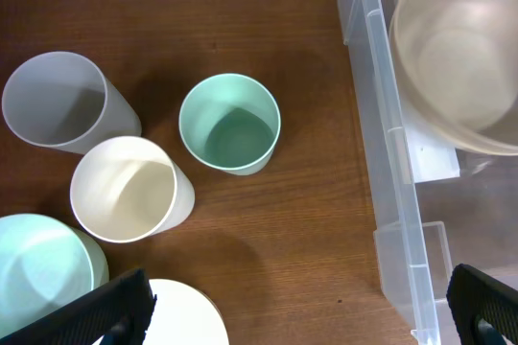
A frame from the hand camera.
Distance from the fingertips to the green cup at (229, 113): 23.4 cm.
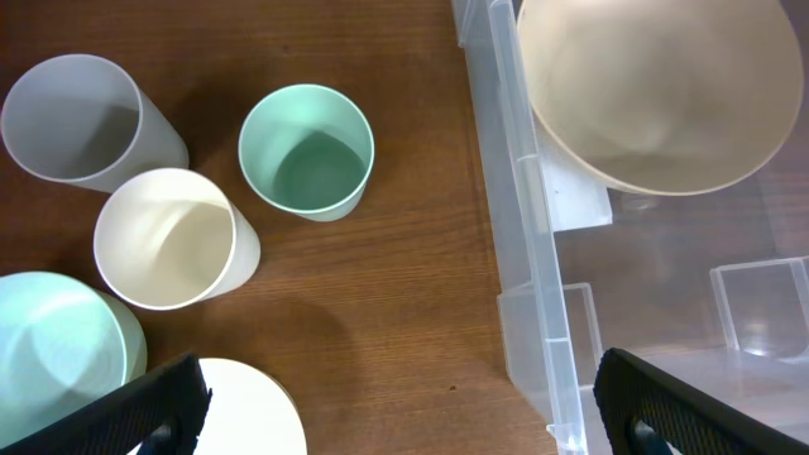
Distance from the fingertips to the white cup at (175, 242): 25.0 cm.
